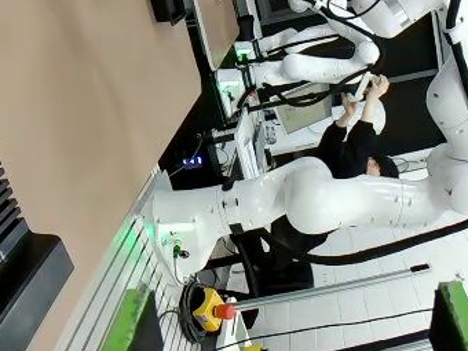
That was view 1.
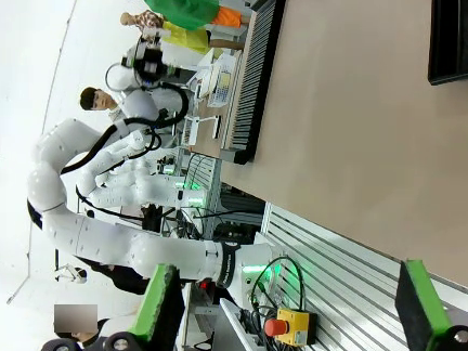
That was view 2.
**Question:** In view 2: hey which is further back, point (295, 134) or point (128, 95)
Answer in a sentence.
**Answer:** Comparing how far point (295, 134) and point (128, 95) are from the camera, the farther is point (128, 95).

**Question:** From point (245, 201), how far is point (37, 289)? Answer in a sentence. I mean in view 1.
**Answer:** The straight-line distance between point (245, 201) and point (37, 289) is 0.76 meters.

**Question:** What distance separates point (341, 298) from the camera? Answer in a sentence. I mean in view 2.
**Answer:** The distance from the camera to point (341, 298) is 0.73 meters.

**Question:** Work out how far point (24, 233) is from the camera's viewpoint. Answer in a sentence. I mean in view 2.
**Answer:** Point (24, 233) sits 5.21 meters from the camera.

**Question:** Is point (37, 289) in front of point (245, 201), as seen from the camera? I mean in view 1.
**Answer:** yes

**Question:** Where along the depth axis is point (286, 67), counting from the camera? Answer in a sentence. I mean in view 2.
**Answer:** Point (286, 67) appears at a camera distance of 0.84 meters.

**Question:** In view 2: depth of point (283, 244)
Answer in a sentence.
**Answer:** Point (283, 244) lies at roughly 1.05 meters from the camera.

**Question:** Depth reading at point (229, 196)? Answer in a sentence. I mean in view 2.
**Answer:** The picture puts point (229, 196) at a depth of 2.34 meters.

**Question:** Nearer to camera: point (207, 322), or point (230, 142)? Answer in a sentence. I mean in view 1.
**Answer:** Between point (230, 142) and point (207, 322), the nearer to the camera turns out to be point (207, 322).

